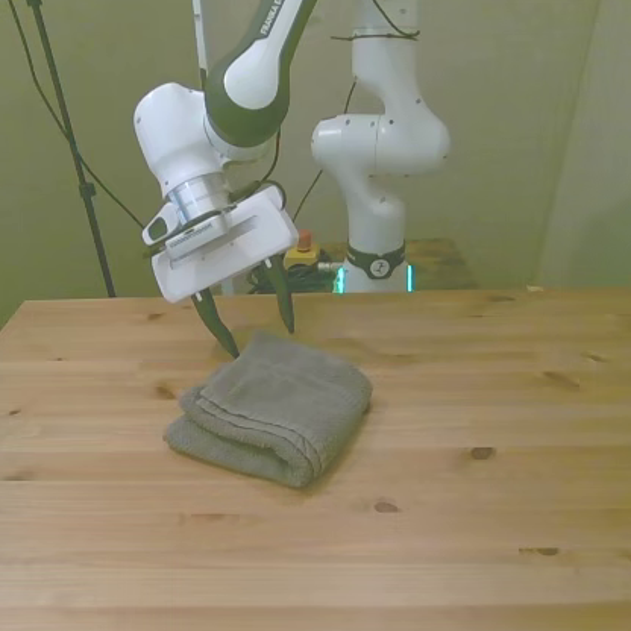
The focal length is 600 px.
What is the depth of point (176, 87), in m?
0.75
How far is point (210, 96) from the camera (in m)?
0.68
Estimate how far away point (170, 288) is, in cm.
79.7
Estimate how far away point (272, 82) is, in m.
0.68
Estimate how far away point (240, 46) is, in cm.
68.5
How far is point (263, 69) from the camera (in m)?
0.68
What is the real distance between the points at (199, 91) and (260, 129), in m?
0.14
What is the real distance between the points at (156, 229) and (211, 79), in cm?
19.8
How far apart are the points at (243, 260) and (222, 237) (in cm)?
4.1
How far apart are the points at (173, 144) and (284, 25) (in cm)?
19.2
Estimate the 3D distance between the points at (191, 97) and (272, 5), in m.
0.15
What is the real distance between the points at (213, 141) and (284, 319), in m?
0.24
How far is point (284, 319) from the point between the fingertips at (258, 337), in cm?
5.0
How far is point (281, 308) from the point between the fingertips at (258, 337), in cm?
5.6
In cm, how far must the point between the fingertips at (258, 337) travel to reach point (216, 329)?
5.8
